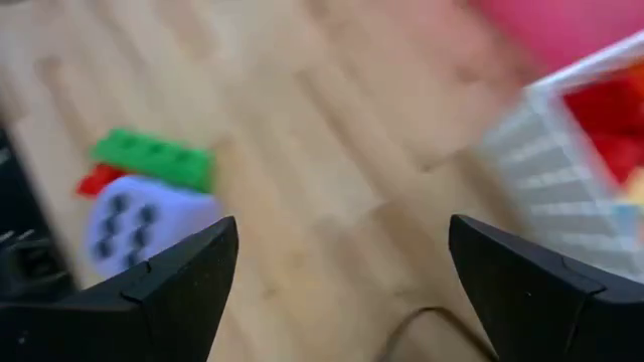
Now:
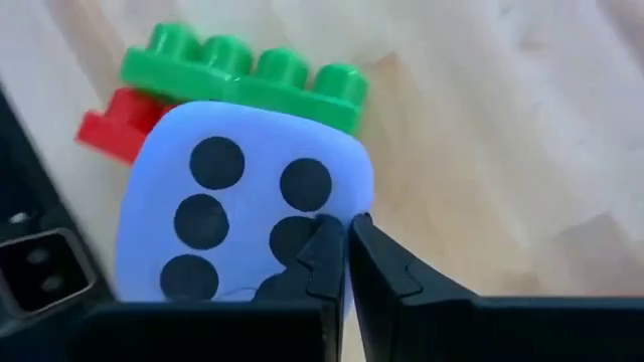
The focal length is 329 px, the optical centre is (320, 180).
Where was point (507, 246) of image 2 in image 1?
[288, 235]
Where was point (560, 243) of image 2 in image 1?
[311, 232]
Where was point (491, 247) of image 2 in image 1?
[280, 236]
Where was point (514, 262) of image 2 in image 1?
[291, 243]
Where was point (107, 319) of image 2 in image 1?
on the gripper
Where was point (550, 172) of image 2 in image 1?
[303, 197]
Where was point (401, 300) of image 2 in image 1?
on the gripper
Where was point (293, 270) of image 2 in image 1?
on the gripper
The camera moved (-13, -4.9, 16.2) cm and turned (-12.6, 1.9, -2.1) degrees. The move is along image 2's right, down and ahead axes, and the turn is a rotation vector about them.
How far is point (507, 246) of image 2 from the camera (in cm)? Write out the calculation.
Match in image 1: (288, 235)
Lens distortion: small
With the camera's turn undone = (288, 235) rotated by (12.6, -1.9, 2.1) degrees = (277, 161)
Shift in x = 277 - 507 = -230 px
Pixels from centre = 277 - 320 = -43 px
Depth = (focal length * move right - pixels from centre * move ahead) / shift = (329 * (-13) - (-43) * 16.2) / (-230) = (-4277 - (-696.6)) / (-230) = -3580.4 / (-230) = 15.6 cm
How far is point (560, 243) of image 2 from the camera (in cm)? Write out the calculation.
Match in image 1: (311, 232)
Lens distortion: small
With the camera's turn undone = (311, 232) rotated by (12.6, -1.9, 2.1) degrees = (300, 159)
Shift in x = 300 - 560 = -260 px
Pixels from centre = 300 - 320 = -20 px
Depth = (focal length * move right - pixels from centre * move ahead) / shift = (329 * (-13) - (-20) * 16.2) / (-260) = (-4277 - (-324)) / (-260) = -3953 / (-260) = 15.2 cm
